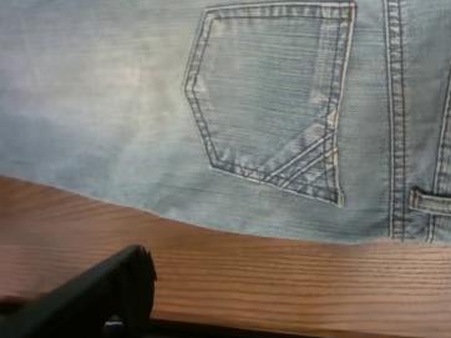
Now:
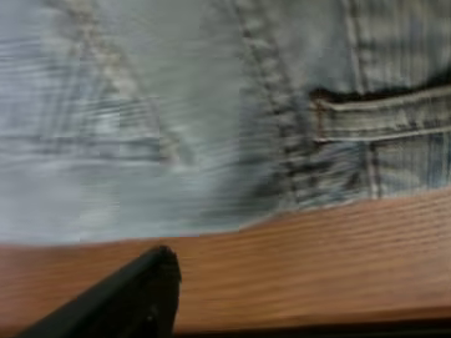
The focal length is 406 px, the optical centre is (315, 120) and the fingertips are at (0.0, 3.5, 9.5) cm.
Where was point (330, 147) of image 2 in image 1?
[414, 213]
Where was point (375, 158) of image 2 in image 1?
[434, 222]
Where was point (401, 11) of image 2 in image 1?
out of view
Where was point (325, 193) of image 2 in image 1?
[407, 233]
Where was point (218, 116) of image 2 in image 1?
[367, 186]
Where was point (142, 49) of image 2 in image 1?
[349, 149]
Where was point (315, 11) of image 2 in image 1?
[426, 155]
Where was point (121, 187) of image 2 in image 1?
[297, 208]
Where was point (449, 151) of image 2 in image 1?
out of view
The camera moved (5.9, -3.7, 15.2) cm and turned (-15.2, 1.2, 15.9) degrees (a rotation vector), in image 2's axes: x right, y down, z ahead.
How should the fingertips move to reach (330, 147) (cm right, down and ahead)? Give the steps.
Same point in image 1: (414, 213)
Lens distortion: small
Corrected for the turn = (414, 213) rotated by (15.2, -1.2, -15.9) degrees = (410, 76)
Disparity in x = 410 − 330 = 80 px
Pixels from centre = 410 − 315 = 95 px
Depth = (focal length × move right − pixels from centre × move ahead) ÷ disparity = (406 × 5.9 − 95 × 15.2) ÷ 80 = (2395.4 − 1444) ÷ 80 = 951.4 ÷ 80 = 11.9 cm
Right of the camera = (x − centre x) × depth ÷ focal length = (330 − 315) × 11.9 ÷ 406 = 0.4 cm
Down from the camera = (y − centre y) × depth ÷ focal length = (147 − 120) × 11.9 ÷ 406 = 0.8 cm
Offset = (right, down, depth) − fingertips = (0.4, 0.8, 11.9) − (0.0, 3.5, 9.5) = (0.4, -2.7, 2.4) cm
Between the fingers? no
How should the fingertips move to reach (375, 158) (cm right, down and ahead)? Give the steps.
Same point in image 1: (434, 222)
Lens distortion: small
Corrected for the turn = (434, 222) rotated by (15.2, -1.2, -15.9) degrees = (431, 79)
Disparity in y = 79 − 158 = -79 px
Pixels from centre = 79 − 120 = -41 px
Depth = (focal length × move down − pixels from centre × move ahead) ÷ disparity = (406 × (-3.7) − (-41) × 15.2) ÷ (-79) = (-1502.2 − (-623.2)) ÷ (-79) = -879 ÷ (-79) = 11.1 cm
Right of the camera = (x − centre x) × depth ÷ focal length = (375 − 315) × 11.1 ÷ 406 = 1.6 cm
Down from the camera = (y − centre y) × depth ÷ focal length = (158 − 120) × 11.1 ÷ 406 = 1.0 cm
Offset = (right, down, depth) − fingertips = (1.6, 1.0, 11.1) − (0.0, 3.5, 9.5) = (1.6, -2.5, 1.6) cm
Between the fingers? no
